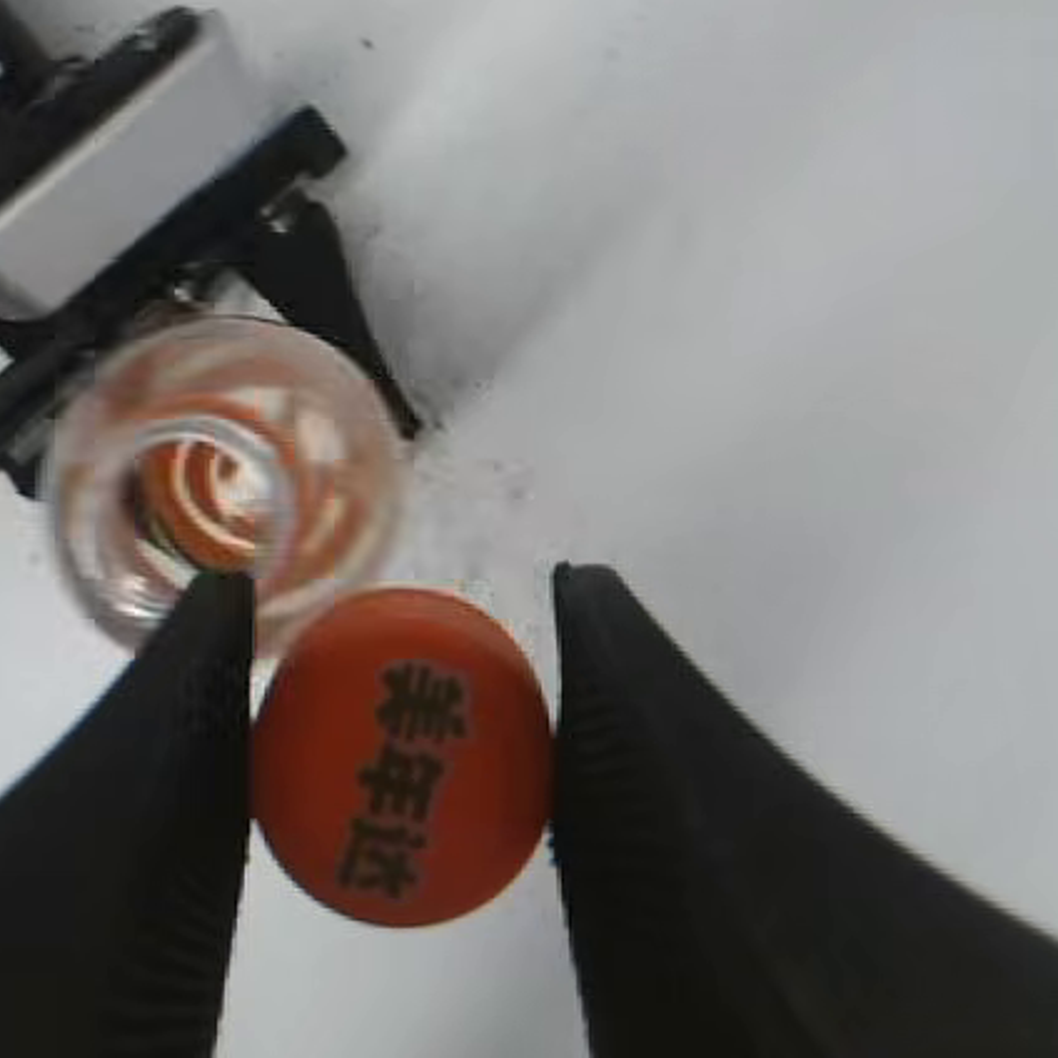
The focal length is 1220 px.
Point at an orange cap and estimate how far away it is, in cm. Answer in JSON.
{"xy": [400, 732], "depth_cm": 10.6}
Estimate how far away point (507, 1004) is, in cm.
38.7
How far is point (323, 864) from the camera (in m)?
0.107
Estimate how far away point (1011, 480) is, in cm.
38.7
